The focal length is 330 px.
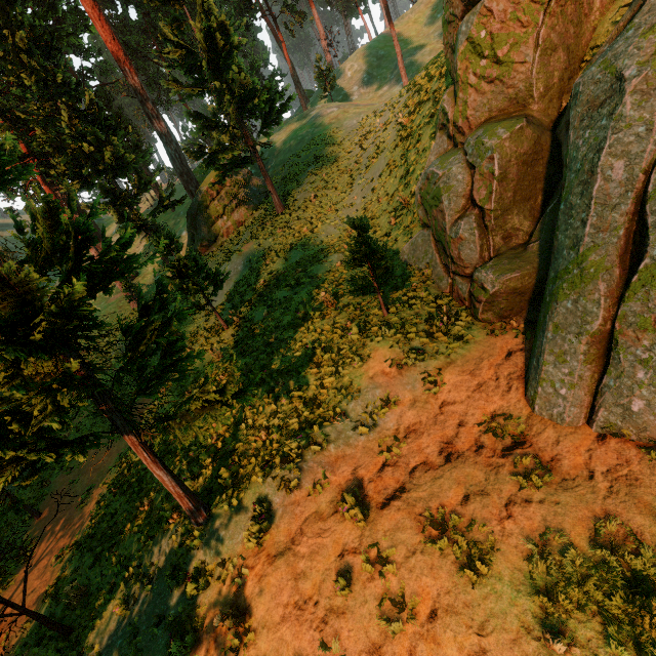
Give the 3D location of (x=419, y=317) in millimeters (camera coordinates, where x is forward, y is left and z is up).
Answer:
(11258, -3149, 369)

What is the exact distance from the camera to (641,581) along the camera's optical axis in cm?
499

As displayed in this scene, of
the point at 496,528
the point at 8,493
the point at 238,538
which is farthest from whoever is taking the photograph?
the point at 8,493

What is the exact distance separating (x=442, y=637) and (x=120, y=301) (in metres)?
39.4

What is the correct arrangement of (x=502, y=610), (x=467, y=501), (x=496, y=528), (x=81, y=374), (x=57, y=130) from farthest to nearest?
(x=57, y=130), (x=81, y=374), (x=467, y=501), (x=496, y=528), (x=502, y=610)

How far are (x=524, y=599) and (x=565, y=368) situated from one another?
447cm

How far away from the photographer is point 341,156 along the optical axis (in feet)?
98.3

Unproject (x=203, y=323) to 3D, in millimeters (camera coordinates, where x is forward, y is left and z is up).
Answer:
(24344, 9243, 342)

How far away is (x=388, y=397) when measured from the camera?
32.1 feet

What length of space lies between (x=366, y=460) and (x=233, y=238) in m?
28.3

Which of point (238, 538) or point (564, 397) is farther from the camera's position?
point (238, 538)

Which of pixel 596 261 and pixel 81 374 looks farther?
pixel 81 374

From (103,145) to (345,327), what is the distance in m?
25.9

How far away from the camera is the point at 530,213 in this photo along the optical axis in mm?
9773

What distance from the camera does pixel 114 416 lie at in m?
7.98

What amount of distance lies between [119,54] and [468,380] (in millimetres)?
37394

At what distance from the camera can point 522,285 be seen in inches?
366

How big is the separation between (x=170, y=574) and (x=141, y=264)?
330 inches

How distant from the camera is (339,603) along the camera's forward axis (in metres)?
6.66

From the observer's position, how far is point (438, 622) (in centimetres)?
576

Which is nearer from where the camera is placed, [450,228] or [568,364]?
[568,364]

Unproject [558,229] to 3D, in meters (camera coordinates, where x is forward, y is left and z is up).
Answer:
(7.58, -5.32, 2.29)

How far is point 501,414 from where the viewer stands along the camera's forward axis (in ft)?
26.8
